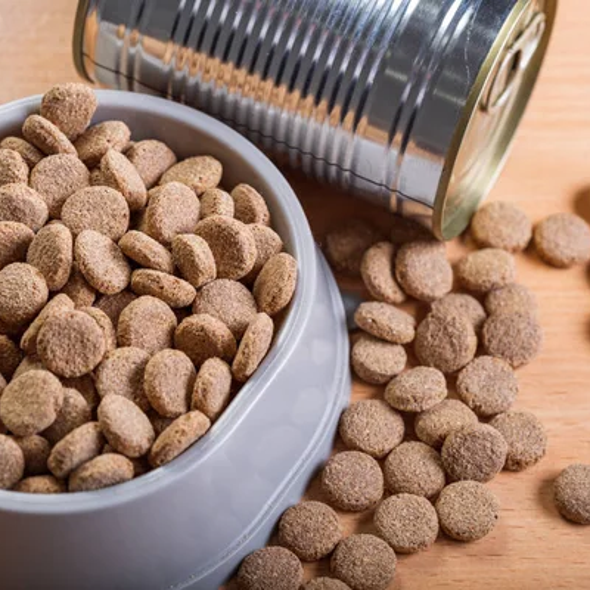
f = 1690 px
width across the brown kibble piece at column 71, row 344 ... 0.016 m
the round kibble at column 252, row 347 tip-to-tip length ... 0.017 m
sensor-to-brown kibble piece at column 71, row 344 distance ... 0.401 m
